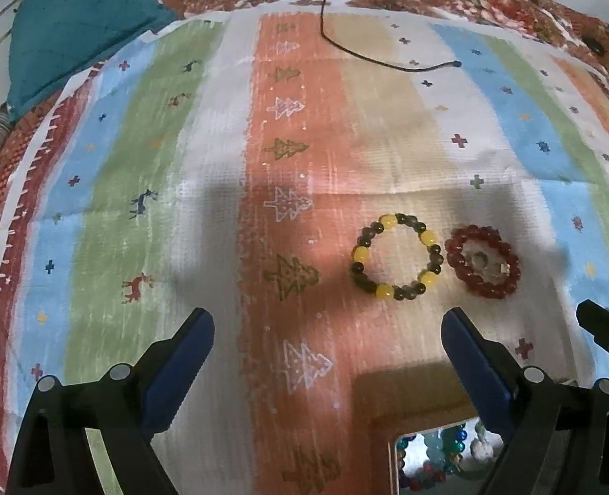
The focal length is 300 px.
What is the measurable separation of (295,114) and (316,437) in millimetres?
306

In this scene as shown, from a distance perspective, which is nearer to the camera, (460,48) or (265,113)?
(265,113)

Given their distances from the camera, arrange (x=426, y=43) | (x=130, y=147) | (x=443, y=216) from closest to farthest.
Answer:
(x=443, y=216)
(x=130, y=147)
(x=426, y=43)

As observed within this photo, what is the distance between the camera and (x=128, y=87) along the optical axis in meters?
0.352

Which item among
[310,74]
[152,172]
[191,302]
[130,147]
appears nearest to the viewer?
[191,302]

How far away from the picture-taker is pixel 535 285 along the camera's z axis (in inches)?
8.67

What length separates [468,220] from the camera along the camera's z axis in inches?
9.94

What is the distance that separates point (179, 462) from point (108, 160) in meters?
0.321

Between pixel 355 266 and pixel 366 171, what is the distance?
0.097m

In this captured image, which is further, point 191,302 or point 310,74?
point 310,74

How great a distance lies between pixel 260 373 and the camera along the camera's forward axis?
7.80 inches

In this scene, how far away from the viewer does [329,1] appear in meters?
0.448

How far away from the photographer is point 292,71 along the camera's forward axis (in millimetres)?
340

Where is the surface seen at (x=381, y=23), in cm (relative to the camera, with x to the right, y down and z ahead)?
(12.8, -39.4, 40.7)

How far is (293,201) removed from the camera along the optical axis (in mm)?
261

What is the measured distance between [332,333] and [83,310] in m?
0.229

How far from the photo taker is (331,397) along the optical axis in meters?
0.193

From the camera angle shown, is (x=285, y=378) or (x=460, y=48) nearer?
(x=285, y=378)

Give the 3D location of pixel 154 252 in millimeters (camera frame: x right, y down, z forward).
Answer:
(-133, 6, 243)

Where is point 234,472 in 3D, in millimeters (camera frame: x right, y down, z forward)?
(-53, 160, 165)

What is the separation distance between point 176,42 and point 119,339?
1.519 ft

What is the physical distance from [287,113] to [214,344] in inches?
9.63

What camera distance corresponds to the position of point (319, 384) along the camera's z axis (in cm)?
19.6
